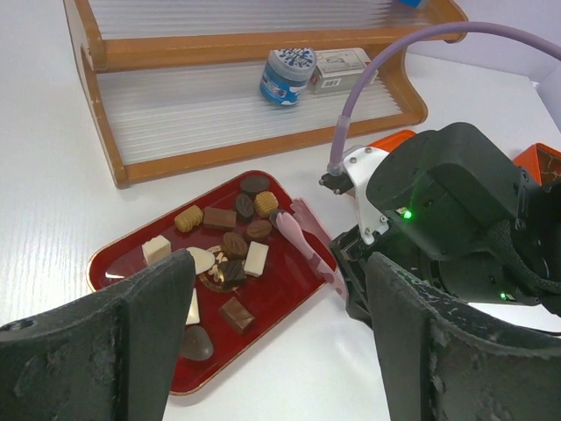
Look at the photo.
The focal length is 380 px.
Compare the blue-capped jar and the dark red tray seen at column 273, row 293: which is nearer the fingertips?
The dark red tray
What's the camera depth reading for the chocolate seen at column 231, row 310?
~390mm
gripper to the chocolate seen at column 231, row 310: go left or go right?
Left
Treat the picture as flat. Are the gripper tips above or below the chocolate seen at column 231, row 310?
Above
